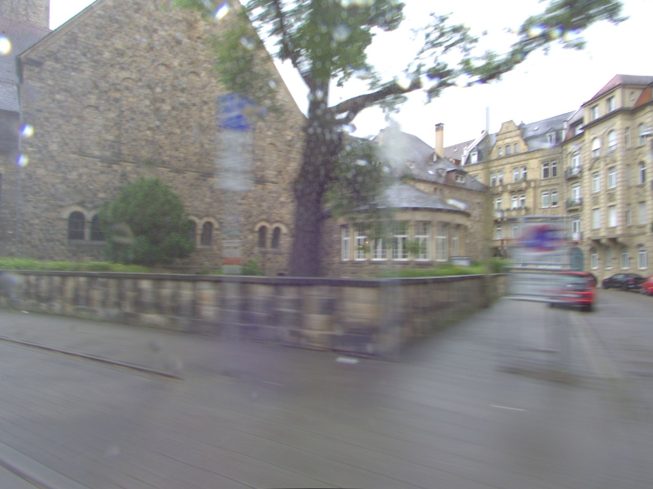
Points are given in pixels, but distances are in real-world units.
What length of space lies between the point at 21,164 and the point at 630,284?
44300mm

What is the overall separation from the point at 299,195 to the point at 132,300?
5.32 metres

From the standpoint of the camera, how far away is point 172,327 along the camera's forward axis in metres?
7.89

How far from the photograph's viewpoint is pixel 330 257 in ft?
99.8

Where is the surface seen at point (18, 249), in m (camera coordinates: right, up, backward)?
(-15.79, -0.24, -20.04)

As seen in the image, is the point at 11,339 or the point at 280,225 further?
the point at 280,225

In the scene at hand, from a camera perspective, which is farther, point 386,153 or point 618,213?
point 618,213

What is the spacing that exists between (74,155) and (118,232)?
4.69 meters

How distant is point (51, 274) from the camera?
10316 mm

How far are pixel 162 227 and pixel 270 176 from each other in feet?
29.1

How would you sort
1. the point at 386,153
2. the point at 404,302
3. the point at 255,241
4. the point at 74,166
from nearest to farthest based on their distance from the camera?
the point at 386,153 < the point at 404,302 < the point at 74,166 < the point at 255,241

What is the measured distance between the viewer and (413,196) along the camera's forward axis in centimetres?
2823

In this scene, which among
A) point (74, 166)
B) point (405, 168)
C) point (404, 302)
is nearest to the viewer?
point (405, 168)

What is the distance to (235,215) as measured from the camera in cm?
2500

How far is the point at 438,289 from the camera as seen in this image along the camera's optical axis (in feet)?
29.9

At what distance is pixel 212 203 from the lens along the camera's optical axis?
2405cm

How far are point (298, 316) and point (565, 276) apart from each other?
12.7 ft

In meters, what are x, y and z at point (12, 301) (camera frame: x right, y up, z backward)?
(-9.04, -1.58, -11.19)

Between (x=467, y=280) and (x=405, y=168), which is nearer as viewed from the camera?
(x=405, y=168)

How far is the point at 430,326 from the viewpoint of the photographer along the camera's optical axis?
8503mm

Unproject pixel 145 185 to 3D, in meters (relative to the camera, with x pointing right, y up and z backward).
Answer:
(-9.14, 2.89, -19.99)

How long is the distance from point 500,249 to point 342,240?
110ft

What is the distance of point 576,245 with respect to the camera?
213 inches
